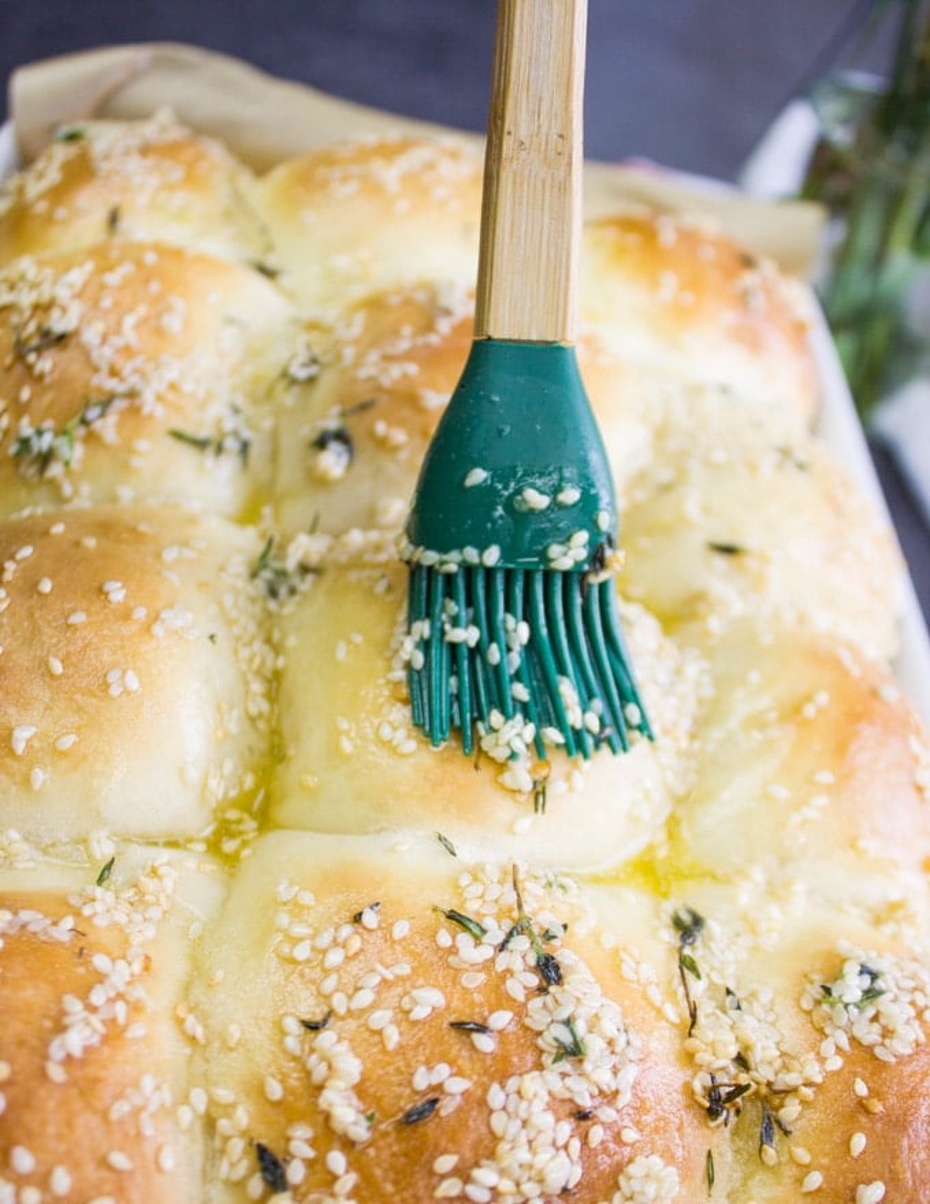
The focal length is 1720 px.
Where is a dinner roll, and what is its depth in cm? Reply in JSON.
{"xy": [443, 784], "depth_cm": 28.2}
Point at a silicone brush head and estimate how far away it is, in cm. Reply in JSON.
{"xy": [519, 565], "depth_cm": 27.8}
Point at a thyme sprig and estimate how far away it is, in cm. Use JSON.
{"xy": [687, 959], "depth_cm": 28.1}
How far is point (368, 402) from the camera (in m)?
0.324
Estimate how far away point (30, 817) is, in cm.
27.9
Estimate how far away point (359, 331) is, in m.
0.343
